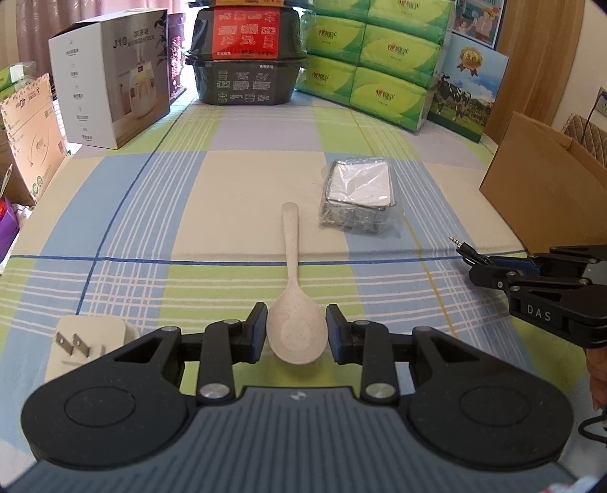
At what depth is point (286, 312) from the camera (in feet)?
0.508

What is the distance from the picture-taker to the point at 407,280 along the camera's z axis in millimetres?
219

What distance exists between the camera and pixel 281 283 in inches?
8.10

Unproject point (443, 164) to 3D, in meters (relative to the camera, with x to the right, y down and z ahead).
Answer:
(0.215, -0.113, 0.369)

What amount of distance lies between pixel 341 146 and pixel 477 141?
1.087 ft

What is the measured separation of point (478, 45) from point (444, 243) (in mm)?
421

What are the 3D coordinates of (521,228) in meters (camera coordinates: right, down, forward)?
(0.273, -0.016, 0.268)

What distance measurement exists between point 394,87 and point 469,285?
343 mm

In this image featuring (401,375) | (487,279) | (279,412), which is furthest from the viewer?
(487,279)

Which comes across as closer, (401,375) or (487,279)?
(401,375)

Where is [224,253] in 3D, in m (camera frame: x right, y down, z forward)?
(-0.057, 0.010, 0.218)

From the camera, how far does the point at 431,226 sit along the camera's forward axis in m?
0.269

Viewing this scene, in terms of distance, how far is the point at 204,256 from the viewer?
21.3 cm

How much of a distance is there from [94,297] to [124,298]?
0.028m

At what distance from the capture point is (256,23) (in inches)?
12.91

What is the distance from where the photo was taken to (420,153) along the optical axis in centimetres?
38.2

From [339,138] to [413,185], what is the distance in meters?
0.127

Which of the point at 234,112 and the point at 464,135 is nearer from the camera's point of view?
the point at 234,112

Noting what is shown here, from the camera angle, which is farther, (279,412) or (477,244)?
(477,244)

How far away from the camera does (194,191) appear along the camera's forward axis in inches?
10.44

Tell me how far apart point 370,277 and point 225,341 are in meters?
0.154

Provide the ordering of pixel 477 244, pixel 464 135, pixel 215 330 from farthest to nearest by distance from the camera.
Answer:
1. pixel 464 135
2. pixel 477 244
3. pixel 215 330

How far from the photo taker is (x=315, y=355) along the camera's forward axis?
13.9cm
